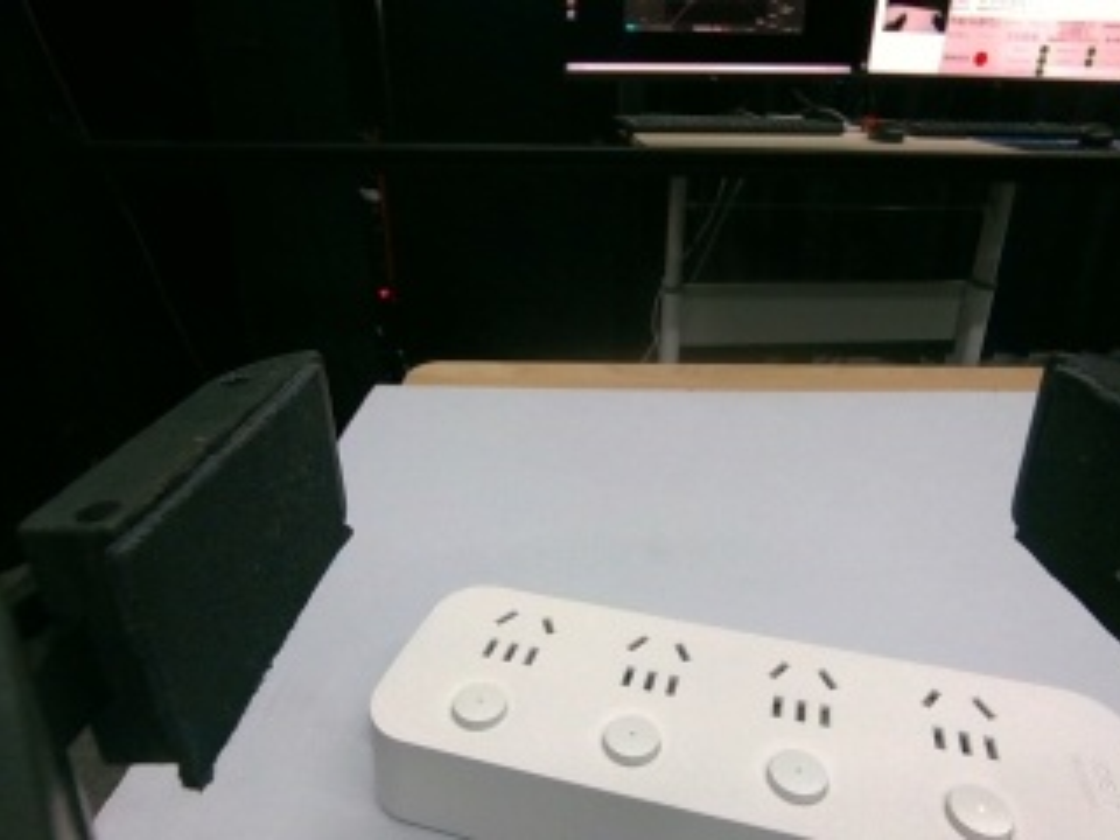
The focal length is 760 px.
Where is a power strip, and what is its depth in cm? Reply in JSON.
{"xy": [757, 736], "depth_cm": 19.8}
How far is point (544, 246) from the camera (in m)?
2.075
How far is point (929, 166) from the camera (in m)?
1.180
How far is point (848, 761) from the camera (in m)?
0.191
